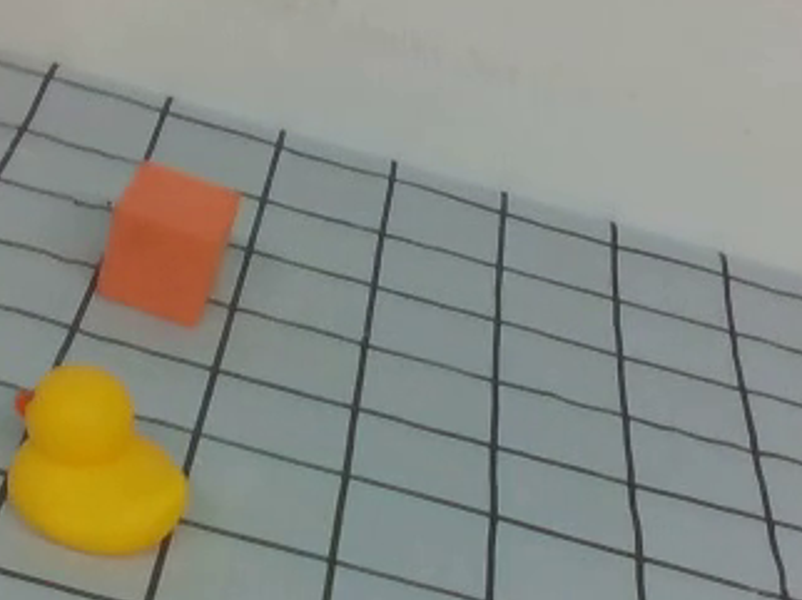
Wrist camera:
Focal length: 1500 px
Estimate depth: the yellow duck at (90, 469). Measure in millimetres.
404

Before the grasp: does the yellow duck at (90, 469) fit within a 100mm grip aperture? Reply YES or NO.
YES.

